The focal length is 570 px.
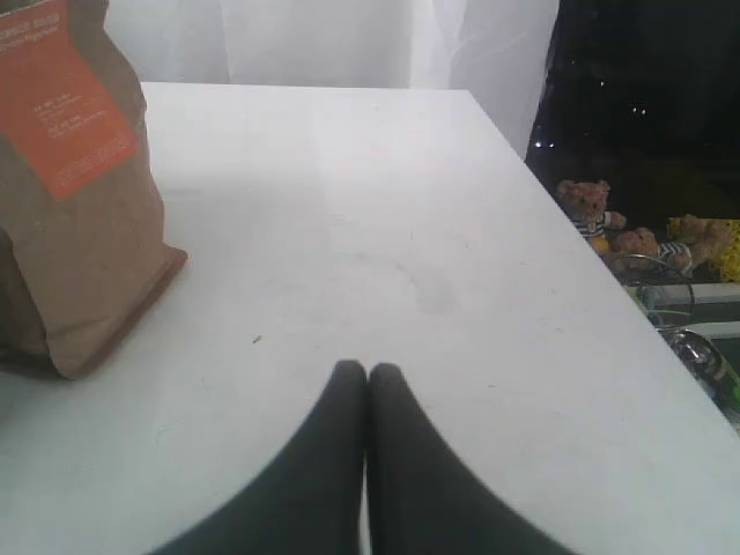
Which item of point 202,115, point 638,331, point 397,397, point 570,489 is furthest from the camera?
point 202,115

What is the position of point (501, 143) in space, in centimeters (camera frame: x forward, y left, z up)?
(58.2, -13.5, 11.0)

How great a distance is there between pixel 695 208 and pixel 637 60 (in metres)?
0.339

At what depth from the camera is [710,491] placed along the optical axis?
0.880 feet

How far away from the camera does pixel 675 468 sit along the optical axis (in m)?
0.278

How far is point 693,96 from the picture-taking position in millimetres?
1159

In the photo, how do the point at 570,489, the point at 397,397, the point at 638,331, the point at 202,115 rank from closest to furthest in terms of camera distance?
the point at 397,397 → the point at 570,489 → the point at 638,331 → the point at 202,115

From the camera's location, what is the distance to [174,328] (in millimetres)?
345

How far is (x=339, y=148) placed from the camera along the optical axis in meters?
0.562

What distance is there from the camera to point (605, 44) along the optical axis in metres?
1.081

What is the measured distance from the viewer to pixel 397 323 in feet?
1.168

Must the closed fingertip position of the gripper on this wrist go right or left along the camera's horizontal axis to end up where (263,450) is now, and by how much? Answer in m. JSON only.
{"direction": "left", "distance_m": 0.051}

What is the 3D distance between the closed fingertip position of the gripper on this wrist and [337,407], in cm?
2.7

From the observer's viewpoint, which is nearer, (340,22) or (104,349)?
(104,349)

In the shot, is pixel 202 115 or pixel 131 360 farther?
pixel 202 115

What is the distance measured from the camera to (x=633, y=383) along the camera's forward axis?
0.322 meters

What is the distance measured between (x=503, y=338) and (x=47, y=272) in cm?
25.3

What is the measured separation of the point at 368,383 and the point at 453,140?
0.507m

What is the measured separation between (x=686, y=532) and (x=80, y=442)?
0.925 feet

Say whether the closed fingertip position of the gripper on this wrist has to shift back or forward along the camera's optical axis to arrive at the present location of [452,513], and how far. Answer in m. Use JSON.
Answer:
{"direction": "back", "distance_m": 0.053}

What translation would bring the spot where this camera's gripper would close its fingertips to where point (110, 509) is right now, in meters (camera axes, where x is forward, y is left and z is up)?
(0.132, 0.112, -0.081)

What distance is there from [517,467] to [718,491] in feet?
0.305

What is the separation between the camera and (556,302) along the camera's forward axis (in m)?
0.378

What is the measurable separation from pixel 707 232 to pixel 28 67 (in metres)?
1.120

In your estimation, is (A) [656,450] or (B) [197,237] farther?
(B) [197,237]

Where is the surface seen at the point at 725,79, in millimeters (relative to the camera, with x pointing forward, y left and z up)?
(1138, -707, 343)

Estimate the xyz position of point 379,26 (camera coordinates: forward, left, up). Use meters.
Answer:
(0.744, -0.015, 0.294)
